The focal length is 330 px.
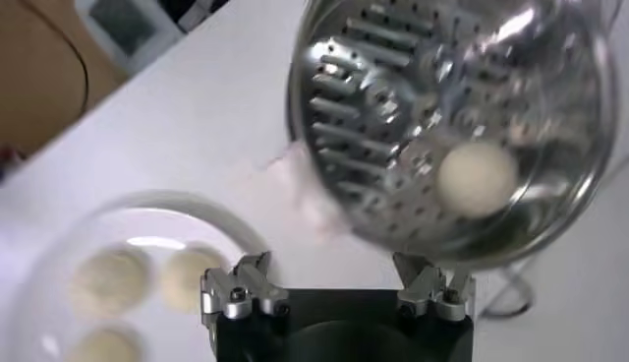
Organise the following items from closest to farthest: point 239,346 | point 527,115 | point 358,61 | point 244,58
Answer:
point 239,346, point 358,61, point 527,115, point 244,58

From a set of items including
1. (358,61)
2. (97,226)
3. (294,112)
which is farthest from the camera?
(97,226)

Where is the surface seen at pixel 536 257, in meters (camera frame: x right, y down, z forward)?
(0.348, 0.115, 0.516)

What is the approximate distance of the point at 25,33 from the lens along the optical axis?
1.101 meters

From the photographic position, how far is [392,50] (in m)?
0.329

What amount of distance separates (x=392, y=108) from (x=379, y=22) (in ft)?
0.288

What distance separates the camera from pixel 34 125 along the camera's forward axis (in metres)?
1.120

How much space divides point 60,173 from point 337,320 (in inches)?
17.35

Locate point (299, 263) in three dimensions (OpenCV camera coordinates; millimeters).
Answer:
(-27, 111, 463)

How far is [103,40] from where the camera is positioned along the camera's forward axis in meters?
0.937

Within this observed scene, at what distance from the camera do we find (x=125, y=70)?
36.76 inches

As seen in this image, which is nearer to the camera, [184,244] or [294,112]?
[294,112]

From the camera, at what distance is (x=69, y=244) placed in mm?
398

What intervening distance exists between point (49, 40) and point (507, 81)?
1411 mm

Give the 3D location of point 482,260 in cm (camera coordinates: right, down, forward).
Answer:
(14.1, 6.5, 28.0)

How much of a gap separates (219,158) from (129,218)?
0.441 ft

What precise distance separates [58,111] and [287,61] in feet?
3.576

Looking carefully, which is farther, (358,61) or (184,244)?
(184,244)

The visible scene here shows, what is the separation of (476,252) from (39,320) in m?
0.512

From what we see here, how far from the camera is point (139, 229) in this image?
414 mm

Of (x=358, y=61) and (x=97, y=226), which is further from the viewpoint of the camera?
(x=97, y=226)

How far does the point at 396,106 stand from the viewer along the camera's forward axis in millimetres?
331

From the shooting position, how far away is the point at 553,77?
1.110 ft
